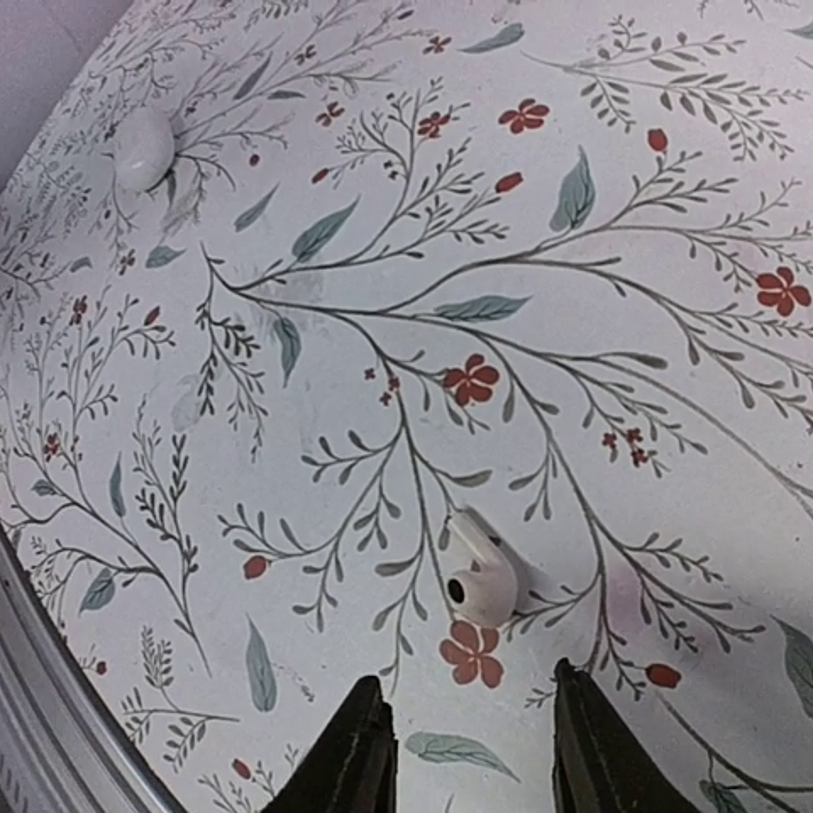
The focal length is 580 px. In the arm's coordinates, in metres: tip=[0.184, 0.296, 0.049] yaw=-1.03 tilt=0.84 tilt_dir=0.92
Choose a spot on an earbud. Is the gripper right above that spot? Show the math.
Earbud: pixel (483, 591)
Where the gripper would land: (540, 666)
Gap right in the image ≈ -0.008 m
Gap up in the image ≈ 0.020 m
Image right, in the arm's axes = (cos(yaw), sin(yaw)) = (cos(-1.03), sin(-1.03)) = (0.515, -0.857)
Image up, in the arm's axes = (-sin(yaw), cos(yaw)) = (0.857, 0.515)
Move = gap right · image right + gap up · image up = -0.008 · (0.515, -0.857) + 0.020 · (0.857, 0.515) = (0.013, 0.017) m
Goal = tip + move = (0.184, 0.296) + (0.013, 0.017) = (0.197, 0.313) m
Length of the move = √(0.013² + 0.017²) = 0.021 m
Lined up (within 0.02 m)? 0.021 ≥ 0.02, so no
